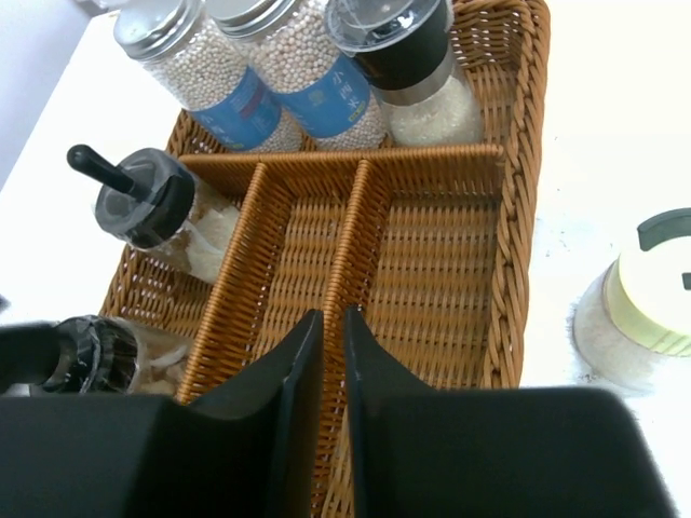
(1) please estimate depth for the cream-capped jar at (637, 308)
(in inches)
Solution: 5.7
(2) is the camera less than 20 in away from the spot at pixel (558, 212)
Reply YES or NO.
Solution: YES.
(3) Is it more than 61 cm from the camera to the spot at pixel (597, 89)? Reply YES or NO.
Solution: NO.
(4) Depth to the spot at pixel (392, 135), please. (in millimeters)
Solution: 287
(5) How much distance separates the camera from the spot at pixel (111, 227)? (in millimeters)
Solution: 260
